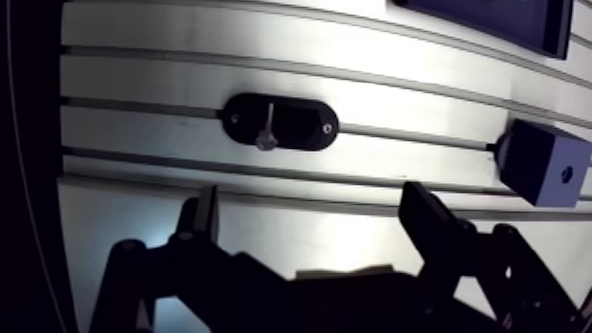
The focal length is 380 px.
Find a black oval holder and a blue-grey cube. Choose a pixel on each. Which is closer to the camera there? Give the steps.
Black oval holder: at (280, 121), depth ≈ 33.2 cm
Blue-grey cube: at (542, 163), depth ≈ 29.1 cm
Depths: 29.1 < 33.2
Closer: blue-grey cube
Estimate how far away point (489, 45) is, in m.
0.32
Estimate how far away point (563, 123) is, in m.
0.34
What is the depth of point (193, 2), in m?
0.32
